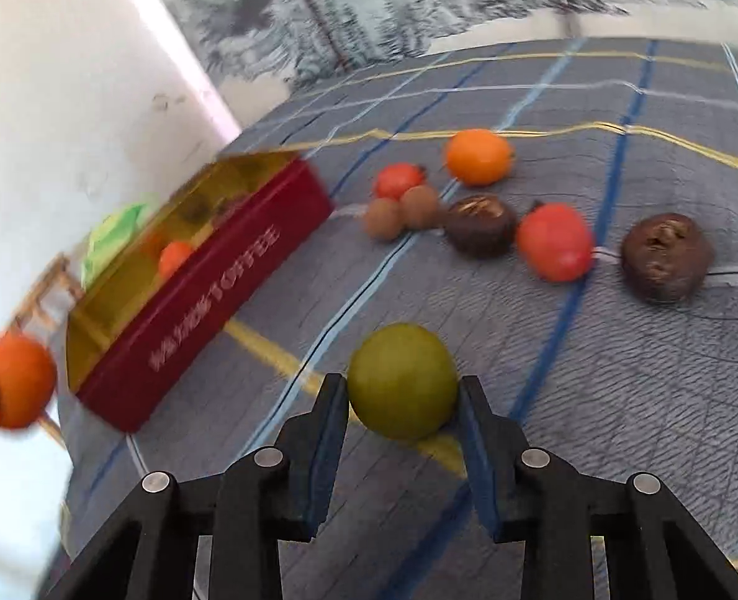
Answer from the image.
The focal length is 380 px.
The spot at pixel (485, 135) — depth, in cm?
21 centimetres
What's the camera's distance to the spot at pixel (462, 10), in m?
0.53 metres
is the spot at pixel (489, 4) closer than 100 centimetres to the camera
yes
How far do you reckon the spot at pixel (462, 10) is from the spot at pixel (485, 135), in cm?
54 centimetres
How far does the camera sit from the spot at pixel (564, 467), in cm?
7 centimetres
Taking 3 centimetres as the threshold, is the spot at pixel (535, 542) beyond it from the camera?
yes
